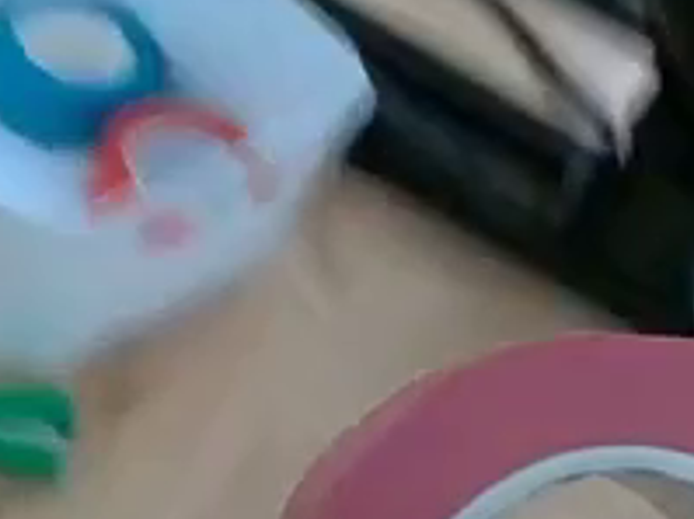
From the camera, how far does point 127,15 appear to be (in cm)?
39.9

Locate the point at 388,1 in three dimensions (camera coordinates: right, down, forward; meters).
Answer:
(0.017, -0.116, 0.535)

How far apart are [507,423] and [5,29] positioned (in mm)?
330

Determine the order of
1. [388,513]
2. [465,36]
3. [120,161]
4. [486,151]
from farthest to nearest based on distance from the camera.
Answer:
[465,36]
[486,151]
[120,161]
[388,513]

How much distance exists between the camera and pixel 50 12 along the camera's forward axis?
0.401 meters

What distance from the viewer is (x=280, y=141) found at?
329 mm

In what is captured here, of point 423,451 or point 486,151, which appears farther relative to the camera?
point 486,151

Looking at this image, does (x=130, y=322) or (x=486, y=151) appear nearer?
(x=130, y=322)

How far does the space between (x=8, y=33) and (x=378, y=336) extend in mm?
165

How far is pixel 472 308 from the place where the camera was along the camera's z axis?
43.0 centimetres

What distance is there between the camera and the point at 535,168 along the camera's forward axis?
0.467m

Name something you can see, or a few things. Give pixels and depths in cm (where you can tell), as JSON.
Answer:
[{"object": "red roll", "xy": [165, 155]}, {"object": "blue roll", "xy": [54, 53], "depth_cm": 39.0}]

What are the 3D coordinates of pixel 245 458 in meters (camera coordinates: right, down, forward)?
(-0.033, 0.063, 0.350)

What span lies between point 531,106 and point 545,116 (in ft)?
0.034

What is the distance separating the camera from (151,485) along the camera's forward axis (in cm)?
33.2

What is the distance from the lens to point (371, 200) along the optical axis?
451 mm

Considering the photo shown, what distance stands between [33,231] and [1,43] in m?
0.118

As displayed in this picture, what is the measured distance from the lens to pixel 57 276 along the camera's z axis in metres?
0.306
